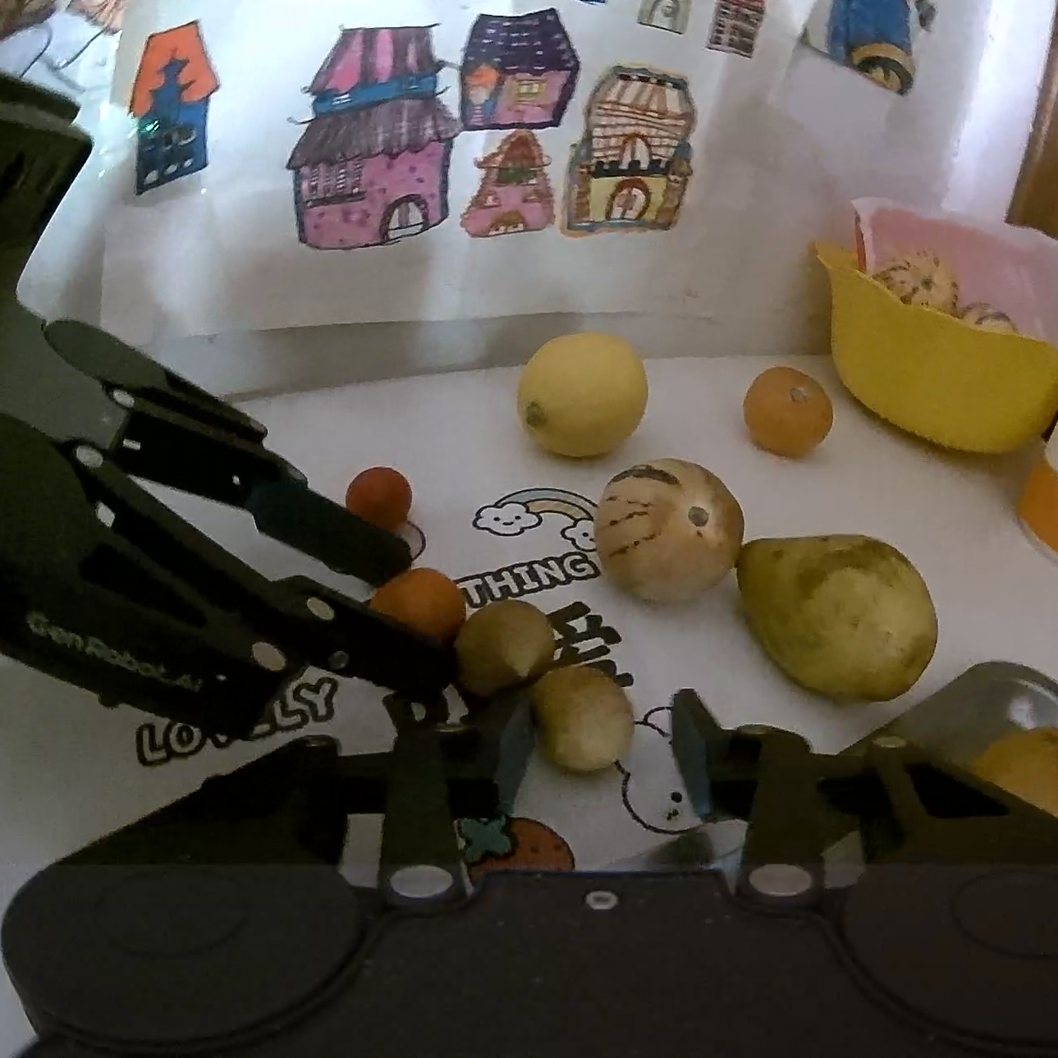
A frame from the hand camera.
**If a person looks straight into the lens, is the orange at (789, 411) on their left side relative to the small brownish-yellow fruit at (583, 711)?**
yes

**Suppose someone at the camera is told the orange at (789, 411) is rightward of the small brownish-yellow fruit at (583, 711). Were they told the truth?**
yes

